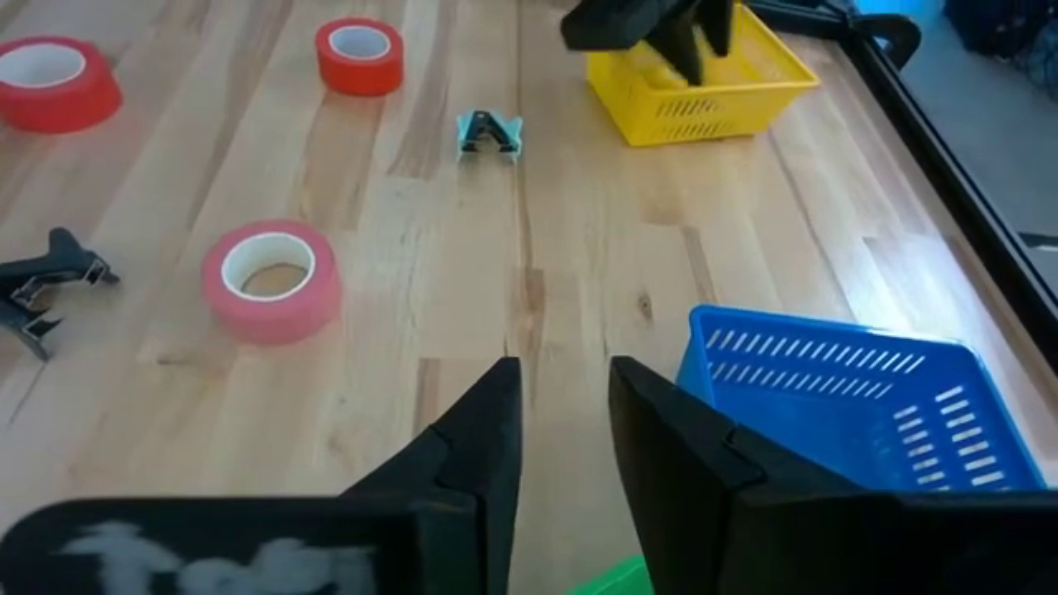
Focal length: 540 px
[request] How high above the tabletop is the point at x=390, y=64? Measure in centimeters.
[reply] ~2.0 centimetres
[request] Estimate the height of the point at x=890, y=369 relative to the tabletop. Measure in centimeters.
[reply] ~3.3 centimetres
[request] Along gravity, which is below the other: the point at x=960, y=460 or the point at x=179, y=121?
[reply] the point at x=179, y=121
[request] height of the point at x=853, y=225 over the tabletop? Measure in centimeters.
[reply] ~0.0 centimetres
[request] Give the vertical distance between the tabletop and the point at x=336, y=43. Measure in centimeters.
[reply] ~2.1 centimetres
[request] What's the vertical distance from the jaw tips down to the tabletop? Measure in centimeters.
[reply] ~15.1 centimetres
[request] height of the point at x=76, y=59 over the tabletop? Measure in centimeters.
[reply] ~2.3 centimetres
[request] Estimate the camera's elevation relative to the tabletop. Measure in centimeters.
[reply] ~24.7 centimetres
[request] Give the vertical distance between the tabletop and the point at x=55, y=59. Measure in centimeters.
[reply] ~2.2 centimetres
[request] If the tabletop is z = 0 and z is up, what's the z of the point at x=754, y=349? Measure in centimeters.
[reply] ~3.6 centimetres
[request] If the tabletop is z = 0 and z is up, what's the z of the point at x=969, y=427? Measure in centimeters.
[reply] ~4.1 centimetres
